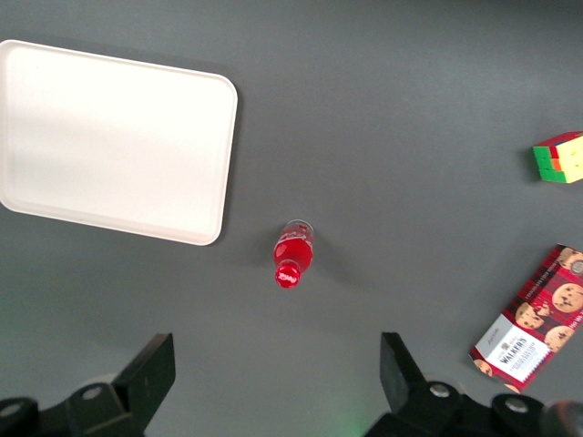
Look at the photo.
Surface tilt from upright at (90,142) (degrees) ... 90
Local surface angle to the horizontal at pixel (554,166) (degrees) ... 89
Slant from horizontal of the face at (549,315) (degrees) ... 1
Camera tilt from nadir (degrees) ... 12
